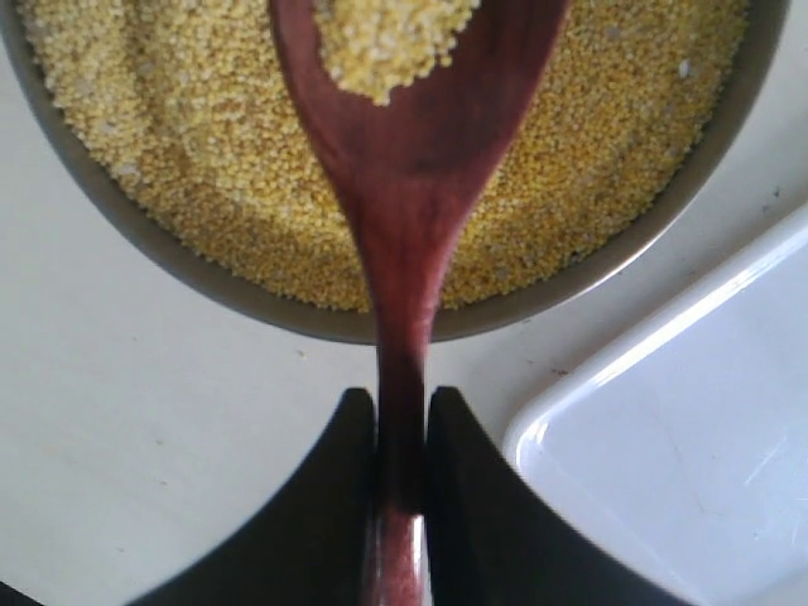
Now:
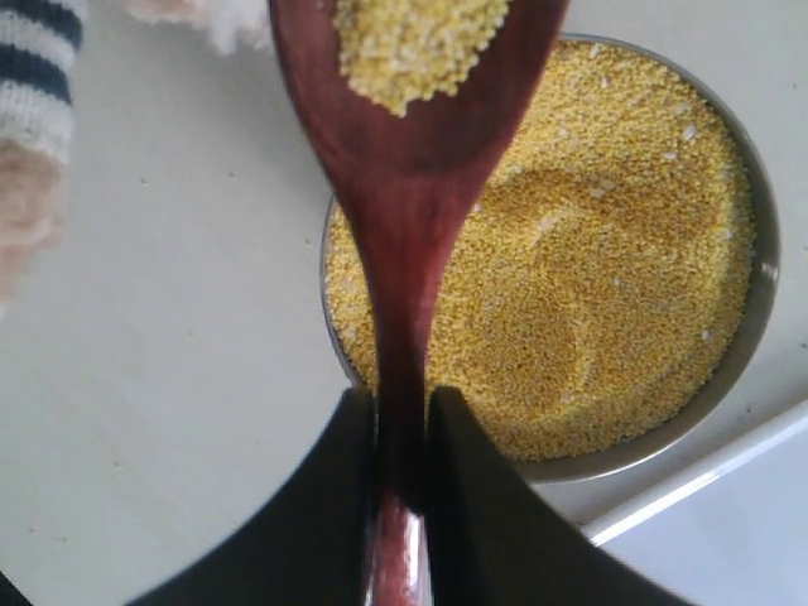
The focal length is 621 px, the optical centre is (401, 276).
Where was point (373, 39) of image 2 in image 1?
moved
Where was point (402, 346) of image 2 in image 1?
moved
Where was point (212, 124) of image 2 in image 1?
out of view
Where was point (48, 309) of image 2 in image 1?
out of view
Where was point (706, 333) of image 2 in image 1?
[685, 66]
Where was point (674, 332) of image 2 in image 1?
[634, 74]
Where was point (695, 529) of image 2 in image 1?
[712, 358]
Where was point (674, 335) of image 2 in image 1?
[634, 78]
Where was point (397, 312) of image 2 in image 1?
moved
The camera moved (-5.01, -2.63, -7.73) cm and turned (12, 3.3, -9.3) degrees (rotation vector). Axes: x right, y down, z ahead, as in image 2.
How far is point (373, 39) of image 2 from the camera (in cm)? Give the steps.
Match in image 1: it moved, so can't triangulate
Depth ≈ 9.1 cm
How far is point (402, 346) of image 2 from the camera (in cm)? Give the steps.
Match in image 1: it moved, so can't triangulate
Depth ≈ 10.2 cm
